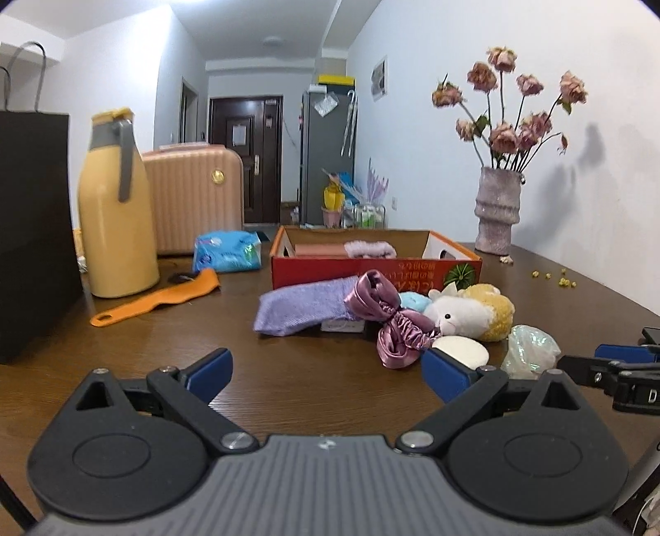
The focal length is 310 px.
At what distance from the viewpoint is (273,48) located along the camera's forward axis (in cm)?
334.8

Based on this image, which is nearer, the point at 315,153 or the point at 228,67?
the point at 315,153

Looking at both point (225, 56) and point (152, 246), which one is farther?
point (225, 56)

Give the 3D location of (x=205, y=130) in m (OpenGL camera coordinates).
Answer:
(-1.891, 2.207, -4.085)

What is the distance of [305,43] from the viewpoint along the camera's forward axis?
10.486 feet

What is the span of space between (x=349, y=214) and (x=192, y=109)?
2856mm

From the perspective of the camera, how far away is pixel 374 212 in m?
2.188

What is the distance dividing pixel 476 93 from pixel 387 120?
1.132 meters

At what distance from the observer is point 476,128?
627 mm

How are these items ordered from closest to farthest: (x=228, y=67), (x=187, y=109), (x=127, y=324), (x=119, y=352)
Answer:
(x=119, y=352)
(x=127, y=324)
(x=187, y=109)
(x=228, y=67)

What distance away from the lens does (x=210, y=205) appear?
612 mm

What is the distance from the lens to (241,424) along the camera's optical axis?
0.222 m

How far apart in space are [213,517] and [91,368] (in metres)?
0.331

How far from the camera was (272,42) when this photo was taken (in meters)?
3.127

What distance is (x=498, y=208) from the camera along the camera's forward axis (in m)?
0.716

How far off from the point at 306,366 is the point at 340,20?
10.887 feet

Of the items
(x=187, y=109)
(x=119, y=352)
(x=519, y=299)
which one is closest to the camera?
(x=119, y=352)

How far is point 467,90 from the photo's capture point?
3.555ft

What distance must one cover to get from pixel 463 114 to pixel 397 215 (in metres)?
0.960

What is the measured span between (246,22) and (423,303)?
12.211 feet

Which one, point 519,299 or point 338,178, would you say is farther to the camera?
point 338,178

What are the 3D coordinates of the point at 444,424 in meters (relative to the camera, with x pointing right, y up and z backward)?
(0.028, -0.036, -0.065)

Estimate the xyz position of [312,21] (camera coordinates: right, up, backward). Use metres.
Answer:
(-0.185, 2.811, -2.559)
